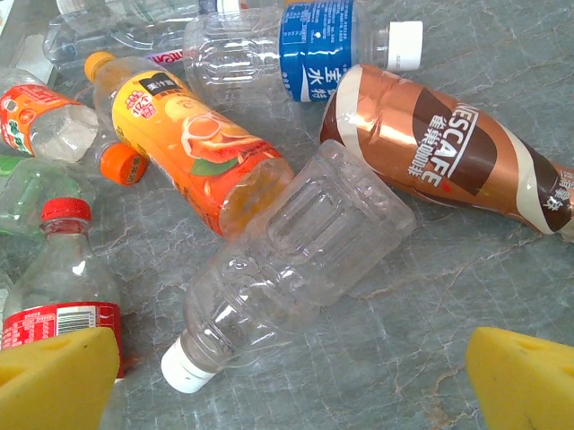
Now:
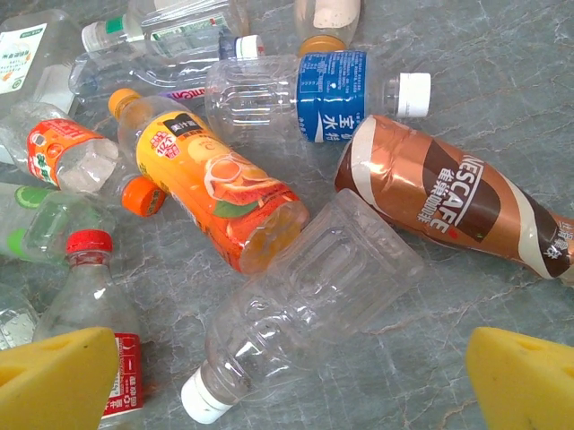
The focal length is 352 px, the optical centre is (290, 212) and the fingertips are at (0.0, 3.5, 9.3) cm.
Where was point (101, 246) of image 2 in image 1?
[78, 214]
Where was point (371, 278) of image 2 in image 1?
[356, 232]
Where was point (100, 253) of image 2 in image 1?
[77, 222]
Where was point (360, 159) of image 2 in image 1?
[345, 109]
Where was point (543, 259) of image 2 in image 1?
[542, 212]
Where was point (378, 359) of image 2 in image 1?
[368, 324]
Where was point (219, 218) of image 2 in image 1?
[196, 176]
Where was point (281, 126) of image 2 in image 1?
[264, 84]
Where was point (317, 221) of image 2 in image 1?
[300, 175]
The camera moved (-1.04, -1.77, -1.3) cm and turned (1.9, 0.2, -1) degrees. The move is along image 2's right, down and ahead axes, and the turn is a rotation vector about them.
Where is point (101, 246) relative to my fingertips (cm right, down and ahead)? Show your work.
In image 1: (78, 214)
Lens distortion: small
Corrected for the turn = (78, 214) rotated by (-1.9, -0.2, 1) degrees = (76, 222)
Parallax in x = 76 - 101 = -25 px
Pixels from centre = 76 - 290 = -214 px
Depth = (focal length * move right - pixels from centre * move ahead) / parallax = (352 * (-1.04) - (-214) * (-1.3)) / (-25) = (-366.08 - 278.2) / (-25) = -644.28 / (-25) = 25.8 cm
Right of the camera ~ -14.0 cm
Down from the camera ~ 2.6 cm
From the fingertips = (right, down, depth) - fingertips = (-14.0, 2.6, 25.8) - (0.0, 3.5, 9.3) = (-14.0, -0.9, 16.5) cm
Between the fingers? no
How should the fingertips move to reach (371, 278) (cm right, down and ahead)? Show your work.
In image 1: (356, 232)
Lens distortion: small
Corrected for the turn = (356, 232) rotated by (-1.9, -0.2, 1) degrees = (354, 245)
Parallax in y = 245 - 278 = -33 px
Pixels from centre = 245 - 212 = 33 px
Depth = (focal length * move down - pixels from centre * move ahead) / parallax = (352 * (-1.77) - 33 * (-1.3)) / (-33) = (-623.04 - (-42.9)) / (-33) = -580.14 / (-33) = 17.6 cm
Right of the camera = (x - centre x) * depth / focal length = (371 - 290) * 17.6 / 352 = 4.1 cm
Down from the camera = (y - centre y) * depth / focal length = (278 - 212) * 17.6 / 352 = 3.3 cm
From the fingertips = (right, down, depth) - fingertips = (4.1, 3.3, 17.6) - (0.0, 3.5, 9.3) = (4.1, -0.2, 8.3) cm
Between the fingers? no
